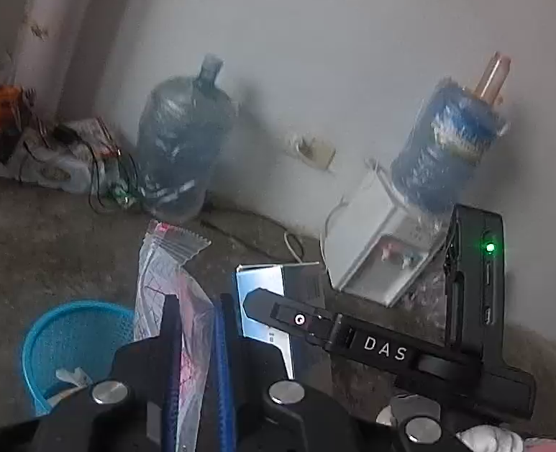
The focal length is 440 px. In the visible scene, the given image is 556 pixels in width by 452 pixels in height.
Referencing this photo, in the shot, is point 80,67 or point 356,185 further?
point 356,185

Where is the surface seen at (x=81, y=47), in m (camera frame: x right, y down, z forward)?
(-0.640, -0.599, 1.282)

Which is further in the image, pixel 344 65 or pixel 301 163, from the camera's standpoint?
pixel 301 163

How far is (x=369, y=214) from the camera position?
1.43 meters

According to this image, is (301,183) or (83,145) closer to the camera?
(83,145)

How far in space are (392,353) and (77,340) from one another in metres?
0.64

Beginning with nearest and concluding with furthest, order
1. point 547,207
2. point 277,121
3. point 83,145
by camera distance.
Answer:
1. point 83,145
2. point 277,121
3. point 547,207

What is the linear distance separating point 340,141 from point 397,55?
1.167ft

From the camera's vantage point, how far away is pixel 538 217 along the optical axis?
65.92 inches

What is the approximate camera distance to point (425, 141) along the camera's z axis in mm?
1298

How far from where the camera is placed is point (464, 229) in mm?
222

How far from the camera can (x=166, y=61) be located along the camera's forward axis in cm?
133.1

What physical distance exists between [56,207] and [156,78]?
1.794 ft

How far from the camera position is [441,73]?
136.6 centimetres

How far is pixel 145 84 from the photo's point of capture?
1366 mm

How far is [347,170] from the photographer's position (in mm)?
1551

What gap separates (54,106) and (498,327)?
54.37 inches

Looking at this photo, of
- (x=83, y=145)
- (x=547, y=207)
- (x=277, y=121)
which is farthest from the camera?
(x=547, y=207)

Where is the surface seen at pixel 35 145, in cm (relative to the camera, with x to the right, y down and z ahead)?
(-69.2, -22.9, 112.0)

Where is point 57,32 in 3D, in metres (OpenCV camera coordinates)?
(-0.620, -0.561, 1.073)

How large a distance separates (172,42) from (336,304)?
99.8cm

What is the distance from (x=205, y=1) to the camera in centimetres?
123.5

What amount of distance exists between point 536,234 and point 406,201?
84.0 centimetres
